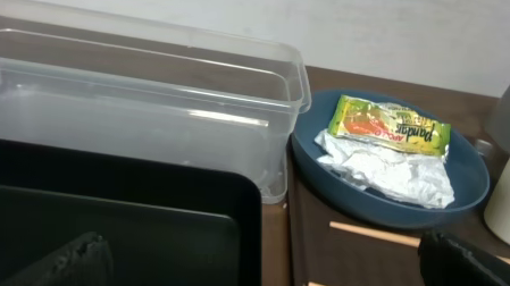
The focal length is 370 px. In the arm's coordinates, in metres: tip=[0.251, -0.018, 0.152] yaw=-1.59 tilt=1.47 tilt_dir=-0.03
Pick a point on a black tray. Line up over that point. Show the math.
Black tray: at (1, 199)
Spot straight below the gripper: below the image
Gap right in the image ≈ -0.176 m
Gap up in the image ≈ 0.148 m
Image right, in the arm's axes = (cos(yaw), sin(yaw)) = (cos(-1.59), sin(-1.59)) = (-0.019, -1.000)
Image up, in the arm's axes = (-sin(yaw), cos(yaw)) = (1.000, -0.019)
Move = gap right × image right + gap up × image up = -0.176 × (-0.019, -1.000) + 0.148 × (1.000, -0.019) = (0.151, 0.173) m
Goal = tip + move = (0.251, -0.018) + (0.151, 0.173) = (0.402, 0.155) m
Length of the move = √(0.151² + 0.173²) = 0.230 m
Lined up already (within 0.02 m)? 0.230 ≥ 0.02, so no
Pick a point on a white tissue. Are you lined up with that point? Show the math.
White tissue: at (408, 175)
Spot straight below the gripper: below the image
Gap right in the image ≈ 0.178 m
Gap up in the image ≈ 0.224 m
Image right, in the arm's axes = (cos(yaw), sin(yaw)) = (cos(-1.59), sin(-1.59)) = (-0.019, -1.000)
Image up, in the arm's axes = (-sin(yaw), cos(yaw)) = (1.000, -0.019)
Move = gap right × image right + gap up × image up = 0.178 × (-0.019, -1.000) + 0.224 × (1.000, -0.019) = (0.221, -0.182) m
Goal = tip + move = (0.251, -0.018) + (0.221, -0.182) = (0.472, -0.200) m
Length of the move = √(0.221² + (-0.182)²) = 0.286 m
Lined up (within 0.02 m)? 0.286 ≥ 0.02, so no
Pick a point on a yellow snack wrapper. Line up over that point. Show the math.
Yellow snack wrapper: at (385, 124)
Spot straight below the gripper: below the image
Gap right in the image ≈ 0.174 m
Gap up in the image ≈ 0.309 m
Image right, in the arm's axes = (cos(yaw), sin(yaw)) = (cos(-1.59), sin(-1.59)) = (-0.019, -1.000)
Image up, in the arm's axes = (-sin(yaw), cos(yaw)) = (1.000, -0.019)
Move = gap right × image right + gap up × image up = 0.174 × (-0.019, -1.000) + 0.309 × (1.000, -0.019) = (0.306, -0.180) m
Goal = tip + move = (0.251, -0.018) + (0.306, -0.180) = (0.557, -0.198) m
Length of the move = √(0.306² + (-0.180)²) = 0.355 m
Lined up already (within 0.02 m)? 0.355 ≥ 0.02, so no
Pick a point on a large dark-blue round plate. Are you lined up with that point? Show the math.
Large dark-blue round plate: at (367, 204)
Spot straight below the gripper: below the image
Gap right in the image ≈ 0.116 m
Gap up in the image ≈ 0.163 m
Image right, in the arm's axes = (cos(yaw), sin(yaw)) = (cos(-1.59), sin(-1.59)) = (-0.019, -1.000)
Image up, in the arm's axes = (-sin(yaw), cos(yaw)) = (1.000, -0.019)
Move = gap right × image right + gap up × image up = 0.116 × (-0.019, -1.000) + 0.163 × (1.000, -0.019) = (0.161, -0.119) m
Goal = tip + move = (0.251, -0.018) + (0.161, -0.119) = (0.412, -0.137) m
Length of the move = √(0.161² + (-0.119)²) = 0.200 m
Lined up (within 0.02 m)? 0.200 ≥ 0.02, so no
